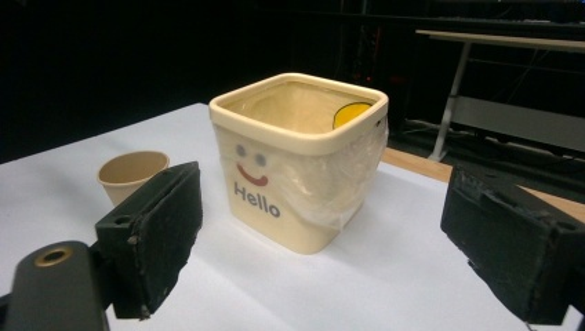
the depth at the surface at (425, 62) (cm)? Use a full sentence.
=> From the viewpoint of this photo, the surface at (425, 62) is 193.3 cm away.
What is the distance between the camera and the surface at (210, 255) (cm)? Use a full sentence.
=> The surface at (210, 255) is at a depth of 32.9 cm.
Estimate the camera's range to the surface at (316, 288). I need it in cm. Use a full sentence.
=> In camera coordinates, the surface at (316, 288) has a depth of 29.3 cm.
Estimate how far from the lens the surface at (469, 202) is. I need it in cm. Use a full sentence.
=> The surface at (469, 202) appears at a camera distance of 8.5 cm.
